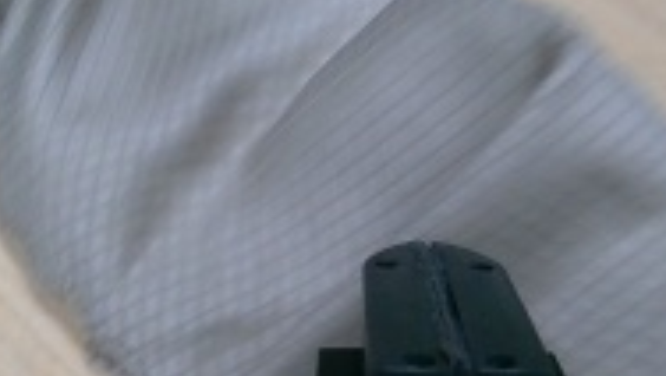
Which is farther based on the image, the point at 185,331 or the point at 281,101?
the point at 281,101

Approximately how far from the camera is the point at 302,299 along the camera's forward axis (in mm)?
111

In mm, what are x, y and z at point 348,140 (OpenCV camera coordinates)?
(3, -7, 124)

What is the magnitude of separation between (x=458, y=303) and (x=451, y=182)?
0.100 ft

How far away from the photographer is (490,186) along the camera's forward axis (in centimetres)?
10.7

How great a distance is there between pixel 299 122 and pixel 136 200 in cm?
3.0

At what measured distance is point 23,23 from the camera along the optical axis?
0.485 feet

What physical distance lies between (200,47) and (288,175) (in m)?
0.034

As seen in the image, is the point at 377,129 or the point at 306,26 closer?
the point at 377,129

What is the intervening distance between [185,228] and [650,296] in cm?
6.8

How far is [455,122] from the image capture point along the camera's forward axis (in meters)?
0.118

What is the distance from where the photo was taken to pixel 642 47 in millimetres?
163

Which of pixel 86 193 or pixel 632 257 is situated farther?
pixel 86 193

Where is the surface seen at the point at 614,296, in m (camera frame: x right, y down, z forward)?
(0.035, 0.014, 0.094)

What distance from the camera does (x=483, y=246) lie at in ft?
0.350

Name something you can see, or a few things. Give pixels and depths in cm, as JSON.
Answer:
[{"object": "cloth", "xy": [288, 125], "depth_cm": 13.1}]

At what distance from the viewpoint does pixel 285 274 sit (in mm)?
114

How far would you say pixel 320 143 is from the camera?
0.413 ft
